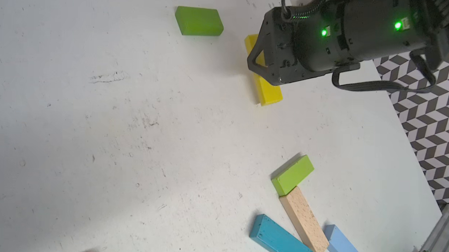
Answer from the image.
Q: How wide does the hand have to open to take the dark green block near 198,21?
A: Probably around 35 mm.
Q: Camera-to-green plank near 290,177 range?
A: About 333 mm from the camera.
